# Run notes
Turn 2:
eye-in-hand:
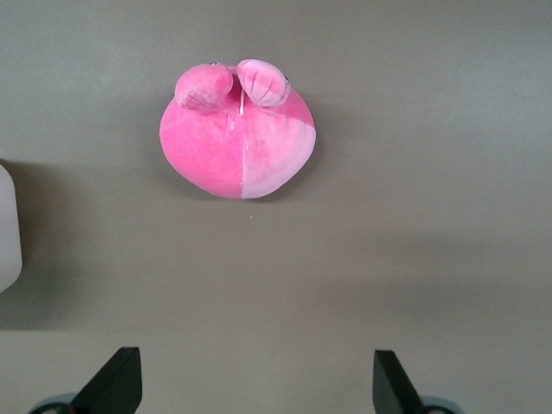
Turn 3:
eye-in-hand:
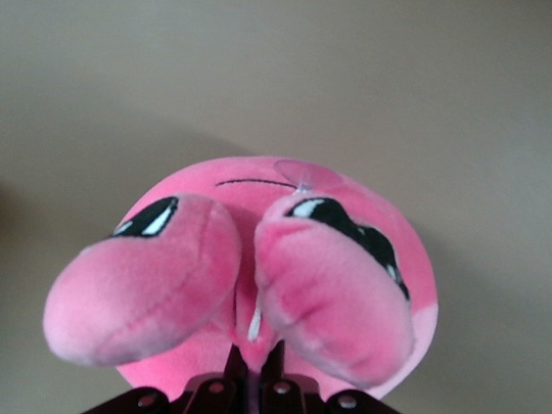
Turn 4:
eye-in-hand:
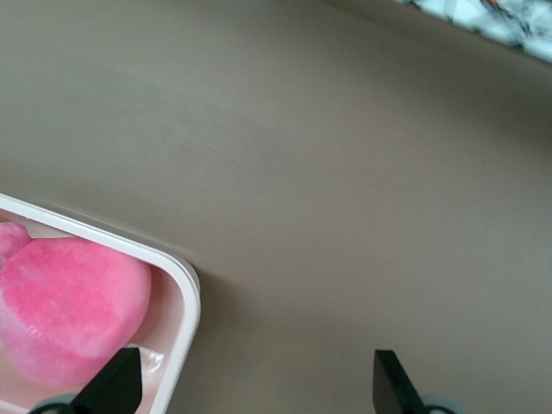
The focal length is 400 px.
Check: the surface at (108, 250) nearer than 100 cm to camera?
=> yep
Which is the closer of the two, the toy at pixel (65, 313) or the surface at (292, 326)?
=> the toy at pixel (65, 313)
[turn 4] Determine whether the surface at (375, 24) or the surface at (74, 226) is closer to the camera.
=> the surface at (74, 226)
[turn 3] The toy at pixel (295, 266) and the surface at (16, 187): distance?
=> roughly 34.3 cm
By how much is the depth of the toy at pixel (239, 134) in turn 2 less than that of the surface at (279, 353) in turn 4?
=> 11.6 cm
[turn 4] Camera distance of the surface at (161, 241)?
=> roughly 54.2 cm
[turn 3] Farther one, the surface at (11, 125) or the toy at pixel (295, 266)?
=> the surface at (11, 125)
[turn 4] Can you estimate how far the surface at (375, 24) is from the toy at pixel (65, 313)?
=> roughly 52.8 cm
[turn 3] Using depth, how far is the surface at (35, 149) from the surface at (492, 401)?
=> roughly 47.4 cm
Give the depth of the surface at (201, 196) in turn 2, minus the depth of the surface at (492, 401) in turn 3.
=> 21.9 cm
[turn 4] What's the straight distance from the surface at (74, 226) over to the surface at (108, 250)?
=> roughly 4.3 cm
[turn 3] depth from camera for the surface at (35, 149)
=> roughly 35.2 cm
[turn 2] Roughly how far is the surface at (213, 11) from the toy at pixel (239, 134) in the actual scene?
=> roughly 21.9 cm
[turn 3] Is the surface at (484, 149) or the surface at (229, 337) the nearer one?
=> the surface at (229, 337)
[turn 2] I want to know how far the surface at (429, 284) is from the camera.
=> roughly 60.3 cm
